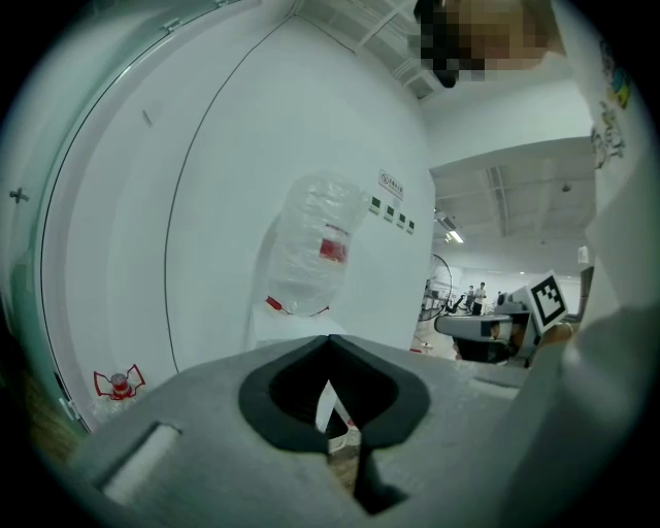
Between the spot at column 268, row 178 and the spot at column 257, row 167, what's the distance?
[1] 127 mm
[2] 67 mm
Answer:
2
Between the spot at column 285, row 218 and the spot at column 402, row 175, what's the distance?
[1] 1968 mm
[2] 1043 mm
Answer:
2
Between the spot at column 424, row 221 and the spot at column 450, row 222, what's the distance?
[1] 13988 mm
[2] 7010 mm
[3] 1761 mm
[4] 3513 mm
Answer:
4
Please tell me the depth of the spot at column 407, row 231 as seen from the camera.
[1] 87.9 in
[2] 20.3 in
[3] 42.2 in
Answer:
3
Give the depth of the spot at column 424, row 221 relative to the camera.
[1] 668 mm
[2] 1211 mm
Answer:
2
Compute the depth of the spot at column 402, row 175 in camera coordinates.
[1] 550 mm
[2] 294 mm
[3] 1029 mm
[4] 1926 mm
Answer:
3
